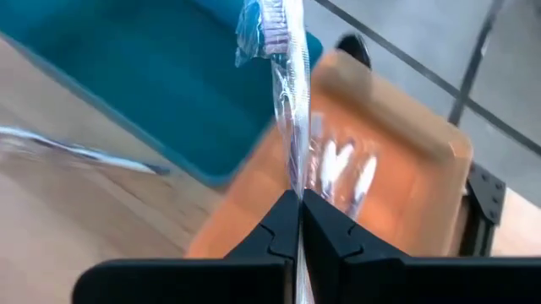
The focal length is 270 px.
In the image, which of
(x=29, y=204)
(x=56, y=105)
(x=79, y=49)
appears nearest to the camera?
(x=29, y=204)

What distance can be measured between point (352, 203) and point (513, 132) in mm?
2055

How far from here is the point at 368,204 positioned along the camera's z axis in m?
0.305

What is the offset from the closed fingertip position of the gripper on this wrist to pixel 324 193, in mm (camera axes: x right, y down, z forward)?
(40, 25, 179)

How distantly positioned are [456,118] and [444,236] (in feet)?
5.676

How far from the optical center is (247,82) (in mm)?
318

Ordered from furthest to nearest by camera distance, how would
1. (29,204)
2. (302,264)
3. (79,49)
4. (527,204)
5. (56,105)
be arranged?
(527,204), (79,49), (56,105), (29,204), (302,264)

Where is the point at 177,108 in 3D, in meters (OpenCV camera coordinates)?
(-0.103, -0.046, 0.288)

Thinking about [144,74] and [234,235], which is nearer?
[234,235]

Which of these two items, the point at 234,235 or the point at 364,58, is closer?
the point at 234,235

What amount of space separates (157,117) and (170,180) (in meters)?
0.068

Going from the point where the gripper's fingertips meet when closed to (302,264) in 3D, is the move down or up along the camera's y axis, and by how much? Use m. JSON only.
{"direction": "down", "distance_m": 0.019}

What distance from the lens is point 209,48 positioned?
1.060 ft

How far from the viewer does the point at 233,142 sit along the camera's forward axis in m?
0.289

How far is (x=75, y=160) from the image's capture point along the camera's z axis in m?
0.245

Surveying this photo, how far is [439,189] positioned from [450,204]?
2.9 cm

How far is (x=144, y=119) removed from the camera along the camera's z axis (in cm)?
27.5

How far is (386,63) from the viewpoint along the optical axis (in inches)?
66.74

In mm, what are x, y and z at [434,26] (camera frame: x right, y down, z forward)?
(1136, -900, 1944)

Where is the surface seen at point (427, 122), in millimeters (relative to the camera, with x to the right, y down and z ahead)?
(164, -32, 297)

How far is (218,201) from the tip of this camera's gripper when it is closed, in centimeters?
17.1

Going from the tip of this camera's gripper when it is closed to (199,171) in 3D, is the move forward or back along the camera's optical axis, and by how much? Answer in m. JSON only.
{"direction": "forward", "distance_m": 0.159}

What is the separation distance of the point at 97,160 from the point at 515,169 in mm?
2119

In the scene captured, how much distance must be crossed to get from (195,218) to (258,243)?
0.678ft

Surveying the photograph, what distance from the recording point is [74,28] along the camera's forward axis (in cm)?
29.0

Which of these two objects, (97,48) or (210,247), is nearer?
(210,247)

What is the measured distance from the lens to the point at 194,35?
1.065 ft
